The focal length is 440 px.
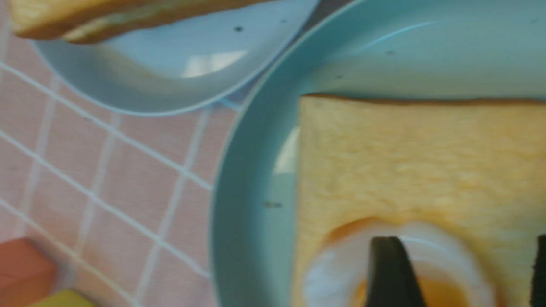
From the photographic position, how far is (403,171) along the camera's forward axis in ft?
0.502

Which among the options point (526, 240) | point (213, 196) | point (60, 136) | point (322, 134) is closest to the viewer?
point (526, 240)

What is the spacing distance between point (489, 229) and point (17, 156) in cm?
26.7

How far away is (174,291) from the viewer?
23.4cm

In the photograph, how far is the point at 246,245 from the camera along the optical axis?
0.202m

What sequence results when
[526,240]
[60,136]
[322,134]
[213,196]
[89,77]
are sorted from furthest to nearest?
1. [60,136]
2. [89,77]
3. [213,196]
4. [322,134]
5. [526,240]

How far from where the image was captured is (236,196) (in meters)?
0.197

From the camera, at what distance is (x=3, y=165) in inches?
11.33

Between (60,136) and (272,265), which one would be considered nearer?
(272,265)

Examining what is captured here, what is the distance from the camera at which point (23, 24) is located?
0.602 feet

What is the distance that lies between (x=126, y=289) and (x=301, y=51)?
0.166 m

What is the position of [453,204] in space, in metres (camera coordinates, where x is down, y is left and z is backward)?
(0.017, -0.060, -0.147)

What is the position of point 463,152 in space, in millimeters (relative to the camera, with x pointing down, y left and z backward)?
(0, -62, -144)

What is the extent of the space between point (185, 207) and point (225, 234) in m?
0.038

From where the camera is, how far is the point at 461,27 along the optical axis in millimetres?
156

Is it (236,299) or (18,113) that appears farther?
(18,113)

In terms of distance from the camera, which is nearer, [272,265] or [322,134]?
[322,134]

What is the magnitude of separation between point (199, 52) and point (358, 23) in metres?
0.079

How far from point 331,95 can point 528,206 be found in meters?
0.080

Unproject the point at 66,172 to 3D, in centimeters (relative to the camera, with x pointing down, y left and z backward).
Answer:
(1.1, 11.8, -26.2)

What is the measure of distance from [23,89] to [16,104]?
11 millimetres

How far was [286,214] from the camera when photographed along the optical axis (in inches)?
7.80

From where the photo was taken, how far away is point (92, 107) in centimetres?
24.8
